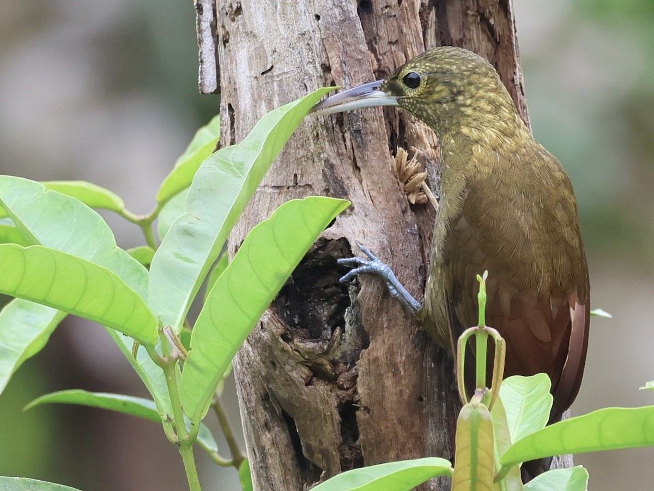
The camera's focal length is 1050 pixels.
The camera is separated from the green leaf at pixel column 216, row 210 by 0.307 metres.
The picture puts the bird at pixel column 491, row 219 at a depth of 0.402 metres.
